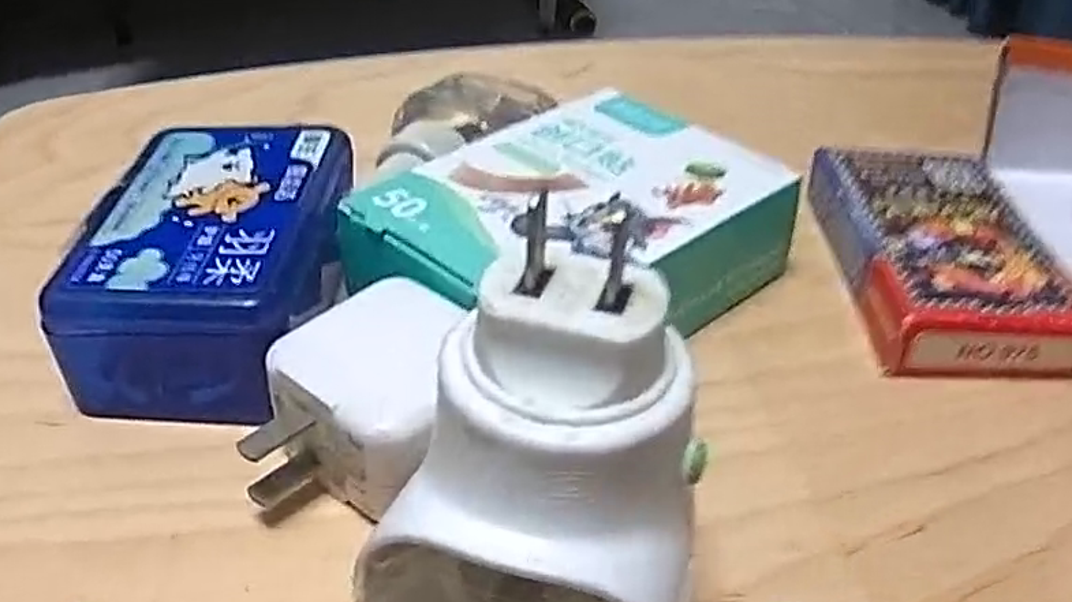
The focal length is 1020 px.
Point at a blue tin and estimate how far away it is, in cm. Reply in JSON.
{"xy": [197, 264], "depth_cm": 21.8}
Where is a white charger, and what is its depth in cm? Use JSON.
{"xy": [340, 387], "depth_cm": 19.4}
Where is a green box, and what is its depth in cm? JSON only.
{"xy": [579, 223], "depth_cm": 22.8}
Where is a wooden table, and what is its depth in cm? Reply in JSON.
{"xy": [852, 496], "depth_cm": 20.6}
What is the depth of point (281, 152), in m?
0.258
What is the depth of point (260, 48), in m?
1.339
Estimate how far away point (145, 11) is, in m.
1.457
